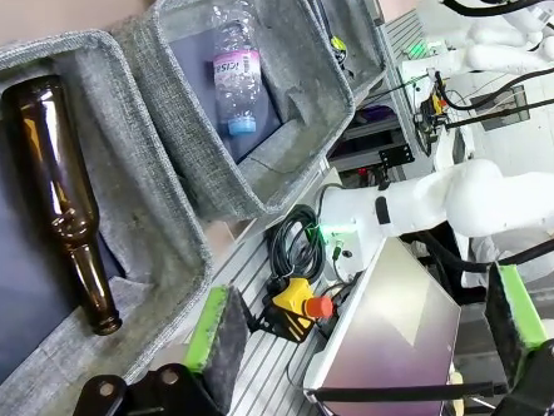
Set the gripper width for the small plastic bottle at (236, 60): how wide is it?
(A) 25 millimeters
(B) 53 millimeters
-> B
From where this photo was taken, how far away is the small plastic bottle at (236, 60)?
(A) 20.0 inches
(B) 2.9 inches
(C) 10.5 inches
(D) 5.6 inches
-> A
